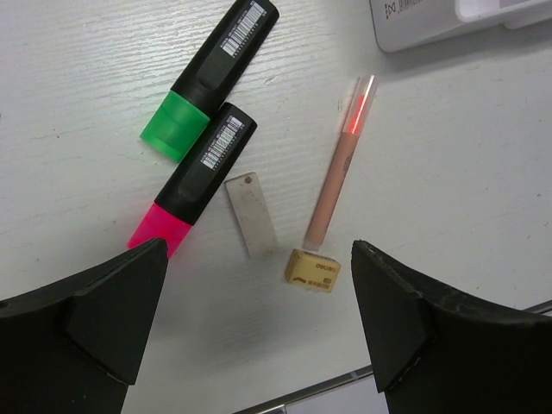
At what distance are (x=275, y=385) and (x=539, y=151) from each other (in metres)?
0.273

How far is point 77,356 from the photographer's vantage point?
8.3cm

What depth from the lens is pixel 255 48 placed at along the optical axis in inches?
7.57

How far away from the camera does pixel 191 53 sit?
194mm

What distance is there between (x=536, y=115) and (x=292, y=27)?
0.199 meters

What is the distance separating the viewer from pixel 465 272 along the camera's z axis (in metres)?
0.271

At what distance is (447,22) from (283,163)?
0.113 m

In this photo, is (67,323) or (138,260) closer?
(67,323)

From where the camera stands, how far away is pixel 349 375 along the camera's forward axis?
26.9 cm

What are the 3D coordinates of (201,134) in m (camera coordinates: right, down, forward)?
(-0.039, -0.044, 0.196)

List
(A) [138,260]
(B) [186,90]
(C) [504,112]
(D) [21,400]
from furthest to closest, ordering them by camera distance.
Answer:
(C) [504,112] > (B) [186,90] > (A) [138,260] > (D) [21,400]

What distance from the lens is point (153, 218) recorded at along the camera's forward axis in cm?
19.5

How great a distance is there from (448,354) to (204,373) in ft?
0.689

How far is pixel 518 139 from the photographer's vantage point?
10.04 inches

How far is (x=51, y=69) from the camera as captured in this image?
181 mm

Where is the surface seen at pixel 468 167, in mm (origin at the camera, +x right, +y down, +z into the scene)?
(149, -32, 251)

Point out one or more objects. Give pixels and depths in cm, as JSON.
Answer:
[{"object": "bins", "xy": [423, 26], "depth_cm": 17.3}, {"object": "pink pencil", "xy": [338, 172], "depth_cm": 22.0}]

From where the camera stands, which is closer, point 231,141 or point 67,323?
point 67,323
